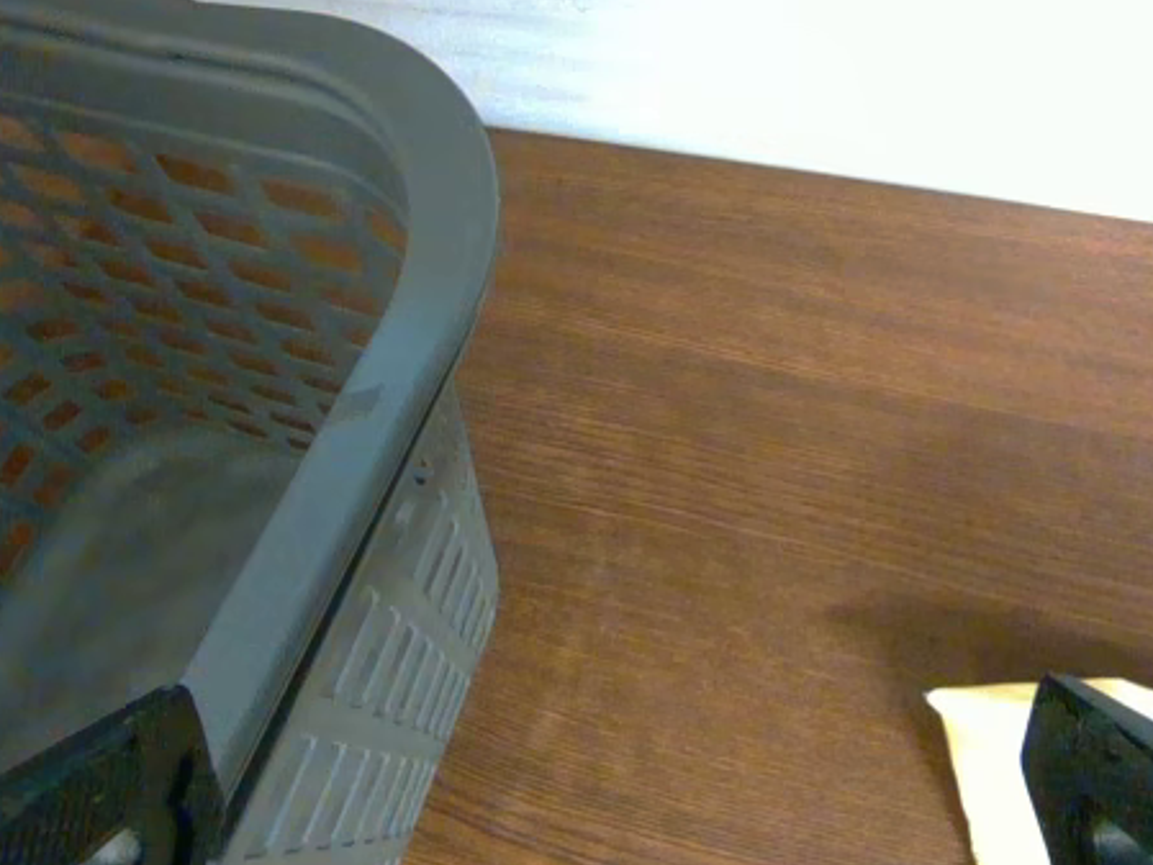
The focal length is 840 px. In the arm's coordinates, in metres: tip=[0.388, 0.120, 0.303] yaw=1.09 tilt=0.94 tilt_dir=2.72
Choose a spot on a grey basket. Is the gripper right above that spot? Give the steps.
Grey basket: pixel (147, 191)
Spot straight below the gripper: (668, 830)
Error right in the image: about -0.160 m
Error up in the image: about 0.177 m
Image right, in the arm's axes = (cos(yaw), sin(yaw)) = (cos(1.09), sin(1.09)) = (0.462, 0.887)
Image up, in the arm's axes = (-sin(yaw), cos(yaw)) = (-0.887, 0.462)
Move = error right * image right + error up * image up = -0.160 * (0.462, 0.887) + 0.177 * (-0.887, 0.462) = (-0.231, -0.060) m
New position = tip + move = (0.388, 0.120) + (-0.231, -0.060) = (0.157, 0.060) m
Distance to move = sqrt((-0.231)^2 + (-0.060)^2) = 0.239 m
Lined up (within 0.02 m)? 0.239 >= 0.02, so no
